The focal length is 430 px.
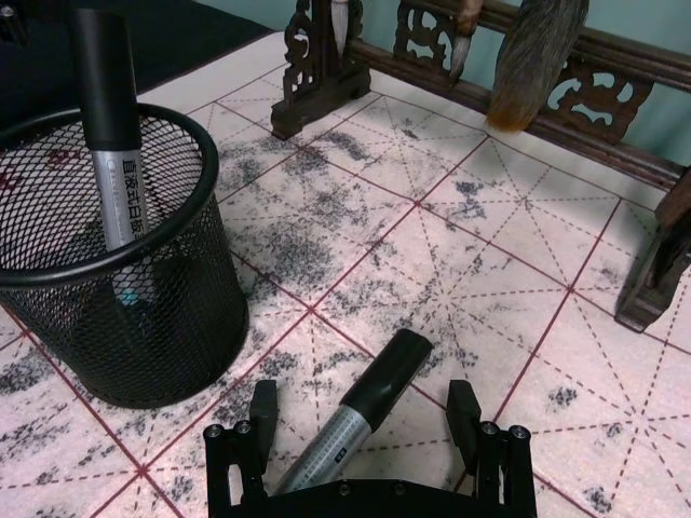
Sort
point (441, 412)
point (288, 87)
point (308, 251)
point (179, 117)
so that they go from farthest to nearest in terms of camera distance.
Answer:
point (288, 87)
point (308, 251)
point (441, 412)
point (179, 117)

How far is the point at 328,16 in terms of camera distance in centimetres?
26.7

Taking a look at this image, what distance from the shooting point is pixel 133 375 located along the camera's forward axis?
160mm

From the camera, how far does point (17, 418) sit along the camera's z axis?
178mm

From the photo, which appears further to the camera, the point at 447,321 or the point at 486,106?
the point at 486,106

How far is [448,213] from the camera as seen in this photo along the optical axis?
0.856ft

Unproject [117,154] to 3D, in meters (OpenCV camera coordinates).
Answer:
(-0.080, -0.037, 0.150)

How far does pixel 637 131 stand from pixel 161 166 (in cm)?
30.6

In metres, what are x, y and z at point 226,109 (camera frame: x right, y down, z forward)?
(-0.092, -0.118, 0.334)

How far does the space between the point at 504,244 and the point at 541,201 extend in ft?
0.165

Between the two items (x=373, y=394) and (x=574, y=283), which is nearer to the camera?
(x=373, y=394)

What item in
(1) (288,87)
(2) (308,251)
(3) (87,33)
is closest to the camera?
(3) (87,33)

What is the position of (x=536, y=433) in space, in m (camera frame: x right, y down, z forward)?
(0.082, 0.074, 0.179)

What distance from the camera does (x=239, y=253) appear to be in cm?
24.0

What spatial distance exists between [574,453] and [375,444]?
0.270 ft

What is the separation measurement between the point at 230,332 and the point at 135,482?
0.067 m

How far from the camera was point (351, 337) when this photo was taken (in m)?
0.206

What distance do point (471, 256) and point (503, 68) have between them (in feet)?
0.319

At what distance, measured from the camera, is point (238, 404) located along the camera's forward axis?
18.5 cm

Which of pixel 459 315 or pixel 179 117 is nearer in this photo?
pixel 179 117

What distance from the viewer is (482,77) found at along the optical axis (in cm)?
32.4

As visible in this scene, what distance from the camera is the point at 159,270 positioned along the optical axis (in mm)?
129

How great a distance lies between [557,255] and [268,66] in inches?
11.40
